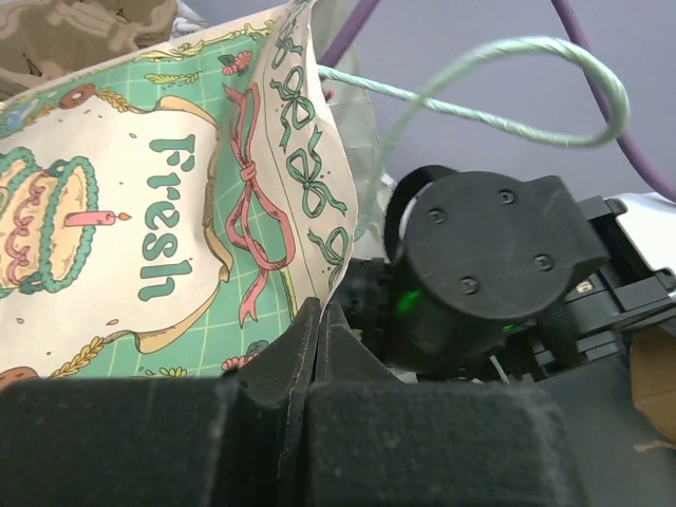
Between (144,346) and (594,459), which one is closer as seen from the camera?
(144,346)

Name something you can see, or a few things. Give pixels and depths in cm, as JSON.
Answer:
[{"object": "green printed paper bag", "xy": [126, 244], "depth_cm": 18.8}]

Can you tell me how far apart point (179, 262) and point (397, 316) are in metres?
0.101

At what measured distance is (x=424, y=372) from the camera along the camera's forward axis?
0.202 m

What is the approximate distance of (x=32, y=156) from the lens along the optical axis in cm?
20.0

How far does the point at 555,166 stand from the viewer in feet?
1.800

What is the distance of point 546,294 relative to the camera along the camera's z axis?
0.132m

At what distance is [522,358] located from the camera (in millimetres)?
210

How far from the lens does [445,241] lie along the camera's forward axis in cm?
14.0

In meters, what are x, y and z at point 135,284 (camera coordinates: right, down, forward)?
(-0.091, 0.012, 0.183)

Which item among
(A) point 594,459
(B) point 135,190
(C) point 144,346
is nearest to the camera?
(C) point 144,346

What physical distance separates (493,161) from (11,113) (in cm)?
52.9

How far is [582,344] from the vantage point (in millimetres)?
200

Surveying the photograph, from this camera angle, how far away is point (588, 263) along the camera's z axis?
14.1 centimetres

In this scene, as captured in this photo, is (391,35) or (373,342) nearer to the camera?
(373,342)

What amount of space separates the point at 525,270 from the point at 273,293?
9.5 cm

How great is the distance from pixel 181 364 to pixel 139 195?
8.4 centimetres

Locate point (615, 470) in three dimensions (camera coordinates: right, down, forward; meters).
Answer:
(0.342, 0.264, 0.509)
